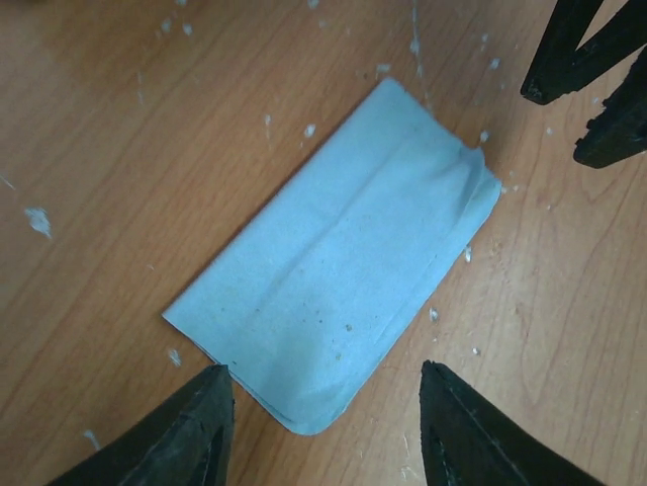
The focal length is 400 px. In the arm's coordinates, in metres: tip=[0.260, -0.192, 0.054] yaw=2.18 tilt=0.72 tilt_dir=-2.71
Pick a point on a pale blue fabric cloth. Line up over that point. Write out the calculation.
Pale blue fabric cloth: at (301, 306)
Where the gripper would land: (305, 377)
Gap right in the picture ≈ -0.002 m
Gap up in the picture ≈ 0.025 m
Picture right, in the arm's axes = (cos(yaw), sin(yaw)) = (cos(2.18), sin(2.18)) = (-0.572, 0.820)
Picture up, in the arm's axes = (-sin(yaw), cos(yaw)) = (-0.820, -0.572)
Move = gap right × picture right + gap up × picture up = -0.002 × (-0.572, 0.820) + 0.025 × (-0.820, -0.572) = (-0.019, -0.016) m
New position = tip + move = (0.260, -0.192) + (-0.019, -0.016) = (0.241, -0.208) m
Length of the move = √((-0.019)² + (-0.016)²) = 0.025 m
Lined up already (within 0.02 m)? 0.025 ≥ 0.02, so no
